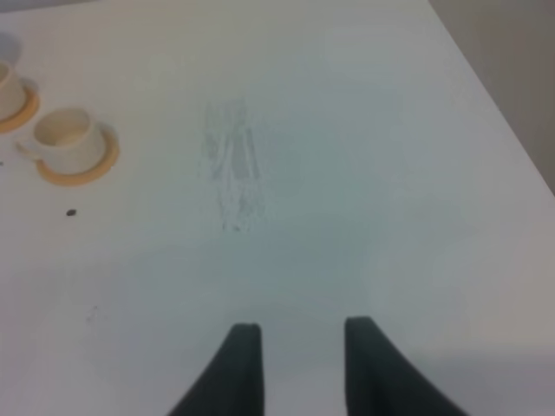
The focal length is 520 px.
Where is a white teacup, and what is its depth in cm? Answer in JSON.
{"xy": [55, 136], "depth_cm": 47.6}
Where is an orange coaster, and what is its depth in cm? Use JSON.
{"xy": [78, 179], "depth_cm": 47.0}
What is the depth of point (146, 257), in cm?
42.1
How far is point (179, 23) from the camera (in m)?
0.631
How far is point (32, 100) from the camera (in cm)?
53.9
